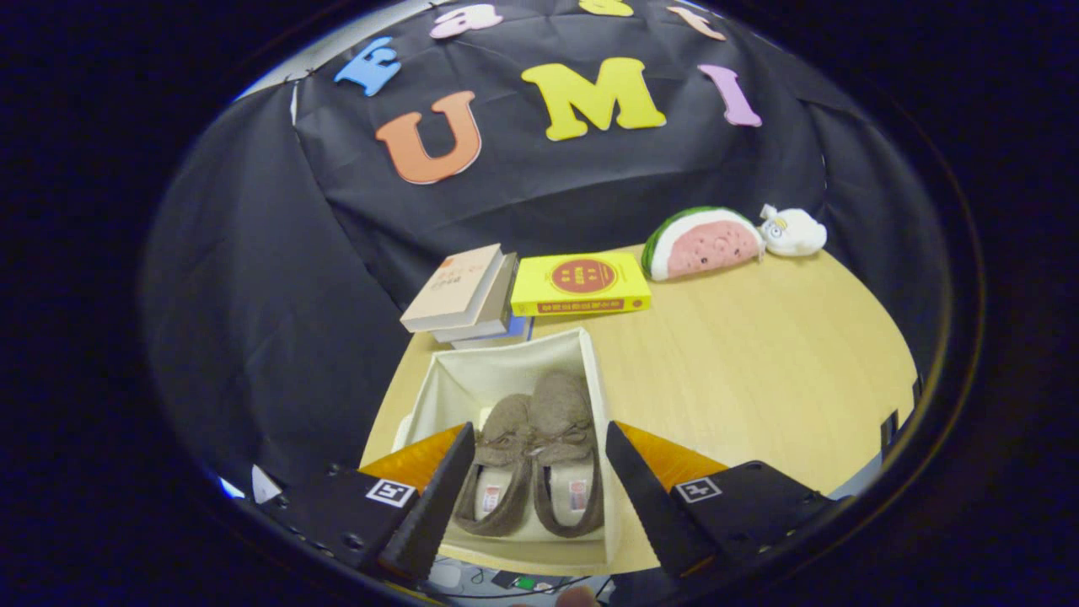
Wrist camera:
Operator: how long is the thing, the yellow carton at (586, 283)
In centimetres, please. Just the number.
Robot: 26.0
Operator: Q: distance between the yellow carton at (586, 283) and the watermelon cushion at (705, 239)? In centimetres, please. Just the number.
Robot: 28.0
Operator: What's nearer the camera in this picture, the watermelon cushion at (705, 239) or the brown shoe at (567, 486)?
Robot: brown shoe
